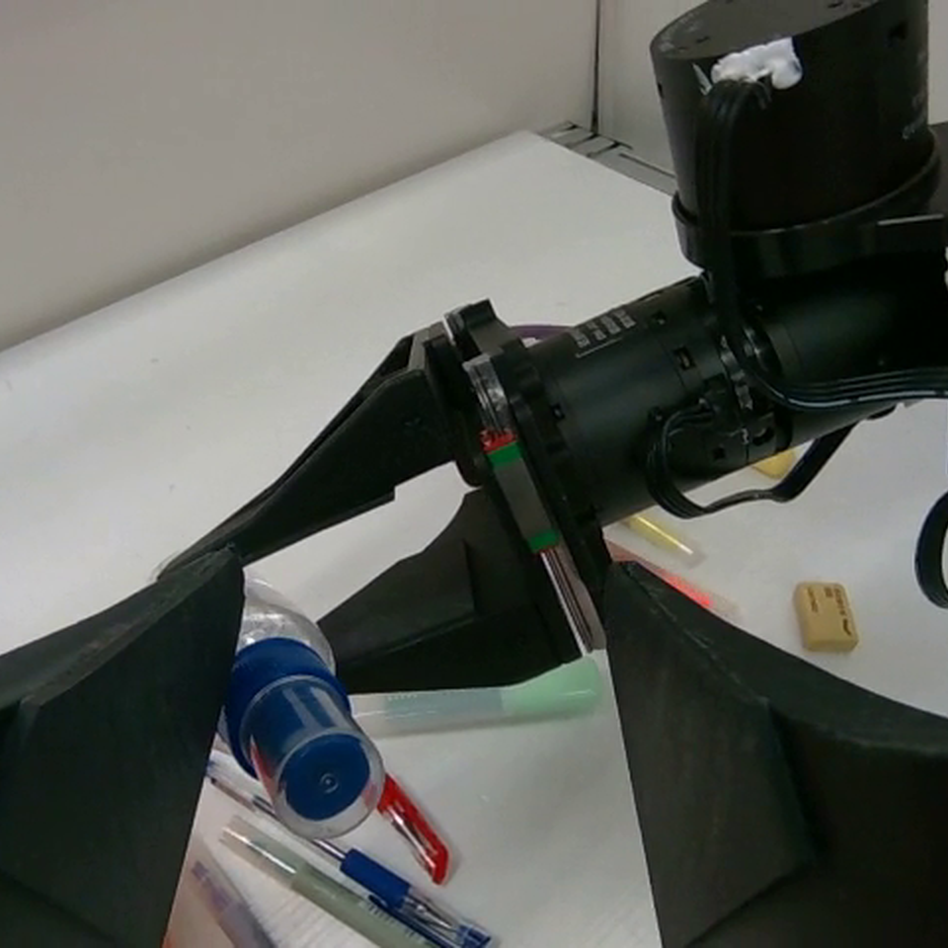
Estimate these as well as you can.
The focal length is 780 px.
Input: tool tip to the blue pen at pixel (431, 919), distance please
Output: About 210 mm
